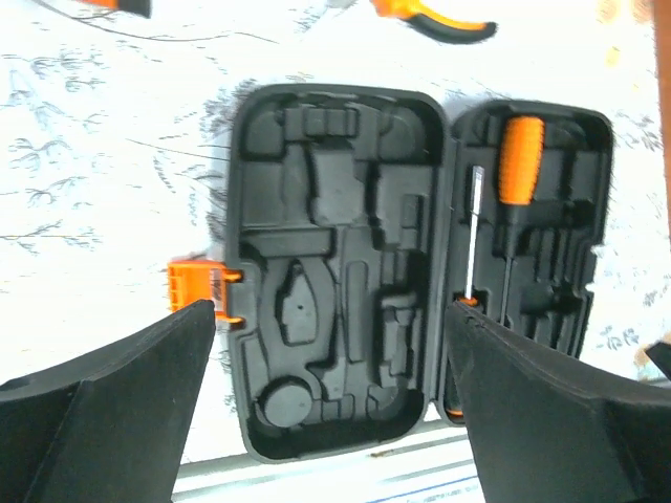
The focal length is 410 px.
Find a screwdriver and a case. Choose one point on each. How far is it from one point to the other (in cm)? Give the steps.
Screwdriver: pixel (522, 138), depth ≈ 29.3 cm
Case: pixel (348, 227), depth ≈ 28.5 cm
Gap in the image plane ≈ 14.2 cm
Depth gap = 29.3 - 28.5 = 0.8 cm
Distance = √(gap in the image plane² + depth gap²) = √(14.2² + 0.8²) = 14.2 cm
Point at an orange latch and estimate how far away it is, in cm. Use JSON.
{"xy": [194, 280], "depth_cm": 26.1}
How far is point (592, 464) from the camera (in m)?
0.065
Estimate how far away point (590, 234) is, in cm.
33.6
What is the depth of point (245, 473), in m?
0.314
